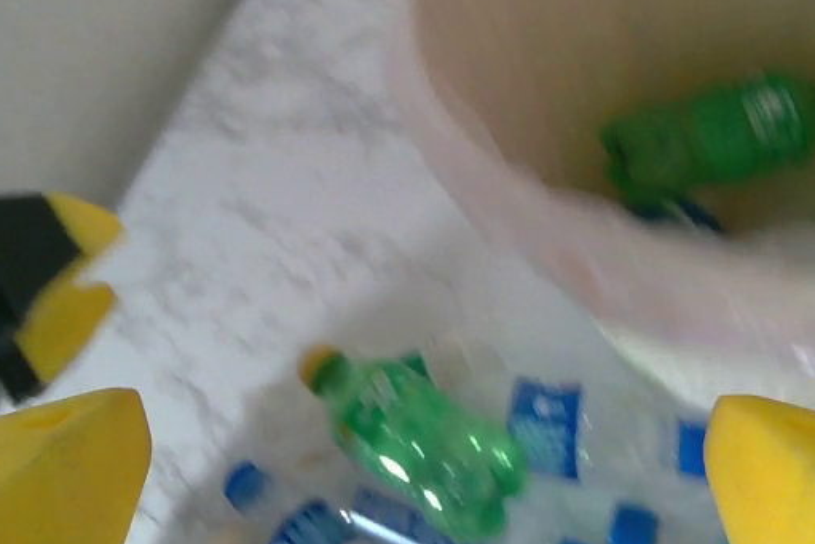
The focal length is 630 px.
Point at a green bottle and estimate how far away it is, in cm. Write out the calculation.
Position in the image: (453, 461)
Opposite edges: (381, 478), (438, 392)
Size in the image = √((438 − 381)² + (478 − 392)²) = 103 px
Actual size ≈ 5.5 cm
Depth = focal length × actual size / size in the image = 630 × 5.5 / 103 = 33.6 cm
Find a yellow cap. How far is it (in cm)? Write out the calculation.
Position in the image: (319, 354)
Opposite edges: (302, 378), (329, 346)
Size in the image = √((329 − 302)² + (378 − 346)²) = 42 px
Actual size ≈ 2.6 cm
Depth = focal length × actual size / size in the image = 630 × 2.6 / 42 = 39.0 cm
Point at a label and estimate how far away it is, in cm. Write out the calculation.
Position in the image: (543, 421)
Opposite edges: (542, 473), (545, 387)
Size in the image = √((545 − 542)² + (473 − 387)²) = 86 px
Actual size ≈ 4.9 cm
Depth = focal length × actual size / size in the image = 630 × 4.9 / 86 = 35.9 cm
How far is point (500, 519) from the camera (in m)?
0.33
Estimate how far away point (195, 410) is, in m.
0.53
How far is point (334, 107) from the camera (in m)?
0.65
